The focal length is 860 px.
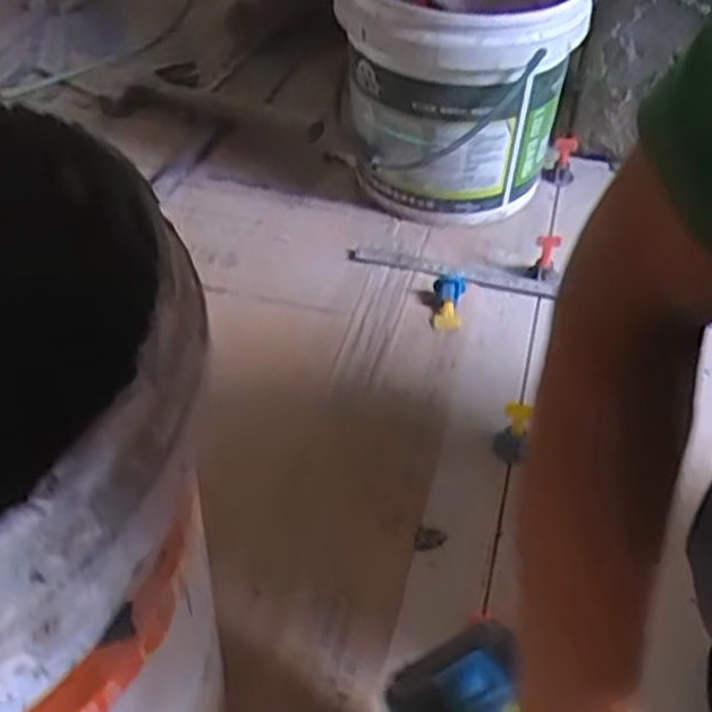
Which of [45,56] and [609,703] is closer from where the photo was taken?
[609,703]

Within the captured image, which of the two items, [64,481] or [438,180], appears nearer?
[64,481]

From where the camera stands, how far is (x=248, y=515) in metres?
0.656

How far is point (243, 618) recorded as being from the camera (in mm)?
591

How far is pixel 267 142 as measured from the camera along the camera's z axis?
0.972 metres

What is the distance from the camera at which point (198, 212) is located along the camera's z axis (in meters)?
0.909

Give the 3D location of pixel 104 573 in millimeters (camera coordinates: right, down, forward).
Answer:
(-77, 67, 270)

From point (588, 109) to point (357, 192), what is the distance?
0.278 m

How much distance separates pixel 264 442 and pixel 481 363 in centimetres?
21.5

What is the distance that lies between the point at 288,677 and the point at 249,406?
23.8 centimetres

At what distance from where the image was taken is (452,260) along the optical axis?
0.854 m

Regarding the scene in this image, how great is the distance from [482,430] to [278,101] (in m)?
0.501

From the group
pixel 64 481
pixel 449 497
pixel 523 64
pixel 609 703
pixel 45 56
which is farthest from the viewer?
pixel 45 56

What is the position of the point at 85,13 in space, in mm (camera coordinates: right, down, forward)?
(-369, -469, 1182)

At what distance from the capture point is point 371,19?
0.755m

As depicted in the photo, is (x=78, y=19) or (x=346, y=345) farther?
(x=78, y=19)

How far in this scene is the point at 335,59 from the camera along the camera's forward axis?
108.1cm

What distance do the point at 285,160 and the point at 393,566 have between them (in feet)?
1.645

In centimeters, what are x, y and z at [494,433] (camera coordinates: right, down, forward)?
(11.8, 6.6, 72.0)

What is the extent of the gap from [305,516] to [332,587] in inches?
2.60

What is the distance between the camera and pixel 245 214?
907 mm

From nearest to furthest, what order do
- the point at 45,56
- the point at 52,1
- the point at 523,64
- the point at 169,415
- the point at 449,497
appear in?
the point at 169,415 < the point at 449,497 < the point at 523,64 < the point at 45,56 < the point at 52,1

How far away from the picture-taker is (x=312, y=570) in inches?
25.08
